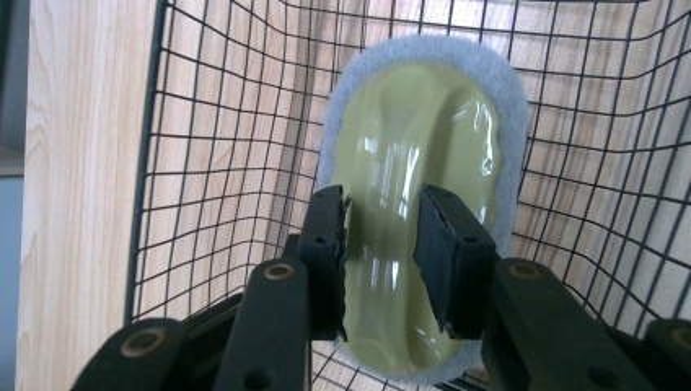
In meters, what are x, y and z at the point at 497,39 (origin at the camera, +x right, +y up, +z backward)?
(0.061, 0.063, -0.142)

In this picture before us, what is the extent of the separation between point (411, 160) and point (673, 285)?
0.118 meters

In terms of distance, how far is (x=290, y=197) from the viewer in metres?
0.182

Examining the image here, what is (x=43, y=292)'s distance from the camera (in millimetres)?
271

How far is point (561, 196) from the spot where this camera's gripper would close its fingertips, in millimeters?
81

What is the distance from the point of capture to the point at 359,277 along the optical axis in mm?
104

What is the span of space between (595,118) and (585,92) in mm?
11

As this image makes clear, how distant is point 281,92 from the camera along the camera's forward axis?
0.587ft

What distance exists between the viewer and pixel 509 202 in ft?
0.365

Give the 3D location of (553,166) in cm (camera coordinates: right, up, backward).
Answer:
(8.2, 1.1, -13.9)

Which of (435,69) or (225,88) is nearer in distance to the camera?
(435,69)

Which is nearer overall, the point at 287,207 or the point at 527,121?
the point at 527,121

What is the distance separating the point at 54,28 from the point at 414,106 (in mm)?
272

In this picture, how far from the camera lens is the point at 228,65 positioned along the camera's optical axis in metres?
0.186

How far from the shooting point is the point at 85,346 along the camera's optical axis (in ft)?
0.855

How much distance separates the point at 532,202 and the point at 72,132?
0.934 feet

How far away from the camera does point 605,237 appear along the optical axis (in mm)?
137

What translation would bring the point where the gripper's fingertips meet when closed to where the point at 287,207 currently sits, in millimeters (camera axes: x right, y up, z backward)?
(-40, 1, -70)

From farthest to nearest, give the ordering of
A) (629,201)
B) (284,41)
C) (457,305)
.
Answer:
(284,41) > (629,201) > (457,305)

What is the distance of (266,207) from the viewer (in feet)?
0.615

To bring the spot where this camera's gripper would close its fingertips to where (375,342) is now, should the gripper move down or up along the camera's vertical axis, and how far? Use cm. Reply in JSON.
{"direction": "down", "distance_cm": 3.6}

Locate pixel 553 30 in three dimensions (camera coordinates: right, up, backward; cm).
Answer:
(7.9, 6.3, -13.4)

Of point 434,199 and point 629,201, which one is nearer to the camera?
point 434,199

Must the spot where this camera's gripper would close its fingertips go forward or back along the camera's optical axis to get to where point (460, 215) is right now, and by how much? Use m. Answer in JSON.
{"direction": "back", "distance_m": 0.029}

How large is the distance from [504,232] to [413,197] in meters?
0.038

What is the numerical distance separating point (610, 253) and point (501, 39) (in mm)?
95

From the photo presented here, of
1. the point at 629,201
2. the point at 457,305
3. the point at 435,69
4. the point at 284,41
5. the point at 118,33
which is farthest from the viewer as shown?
the point at 118,33
